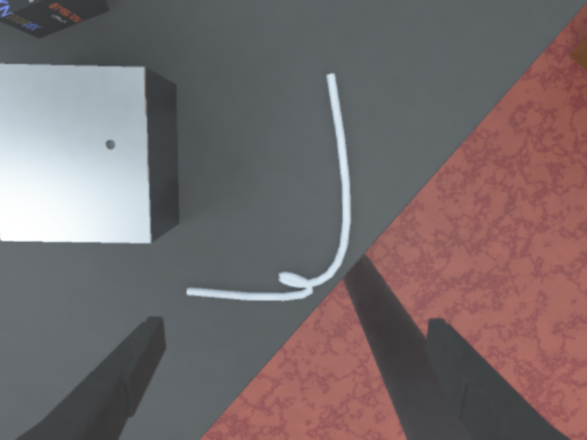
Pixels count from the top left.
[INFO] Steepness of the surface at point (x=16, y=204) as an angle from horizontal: 0 degrees
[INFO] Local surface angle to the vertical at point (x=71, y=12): 0 degrees
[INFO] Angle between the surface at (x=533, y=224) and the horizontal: 0 degrees
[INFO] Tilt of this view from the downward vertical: 10 degrees
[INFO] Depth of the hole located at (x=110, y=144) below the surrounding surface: 0.6 cm
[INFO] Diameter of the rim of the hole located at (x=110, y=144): 0.6 cm
